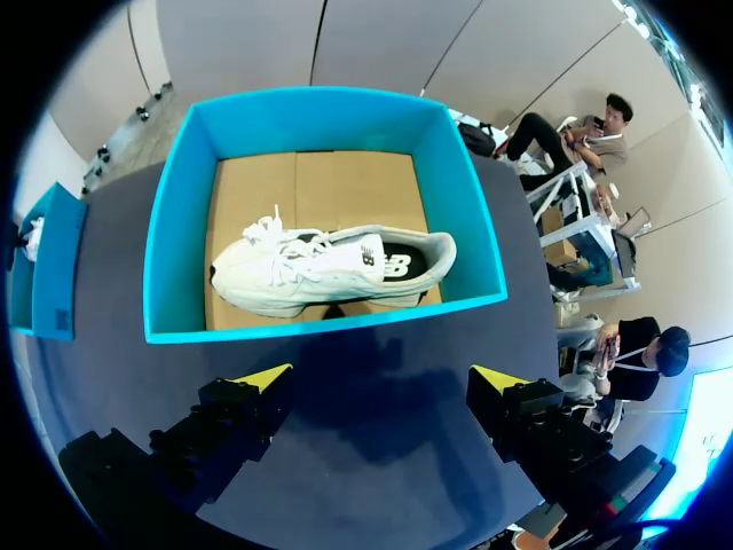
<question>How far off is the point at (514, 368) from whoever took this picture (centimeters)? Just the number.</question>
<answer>39.3</answer>
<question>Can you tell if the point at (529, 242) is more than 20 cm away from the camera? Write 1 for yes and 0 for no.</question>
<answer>1</answer>
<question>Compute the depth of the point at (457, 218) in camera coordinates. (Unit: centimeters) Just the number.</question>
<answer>31.3</answer>
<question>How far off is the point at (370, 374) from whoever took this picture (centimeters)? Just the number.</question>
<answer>32.2</answer>
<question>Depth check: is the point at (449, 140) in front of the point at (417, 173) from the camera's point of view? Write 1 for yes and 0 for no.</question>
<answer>1</answer>
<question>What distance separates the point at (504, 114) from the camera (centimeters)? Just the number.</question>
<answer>142.8</answer>
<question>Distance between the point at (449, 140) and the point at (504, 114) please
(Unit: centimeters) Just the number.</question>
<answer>186.1</answer>
